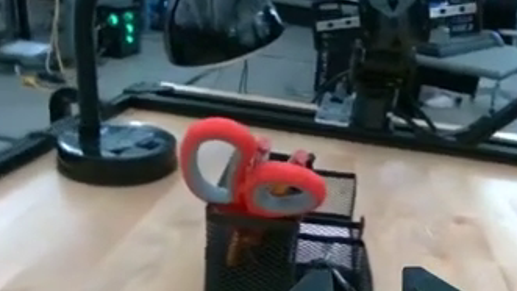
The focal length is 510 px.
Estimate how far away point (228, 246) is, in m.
0.282
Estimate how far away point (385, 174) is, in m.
0.640
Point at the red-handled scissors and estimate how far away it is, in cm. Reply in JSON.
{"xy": [258, 176], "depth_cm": 23.9}
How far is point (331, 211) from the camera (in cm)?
47.2
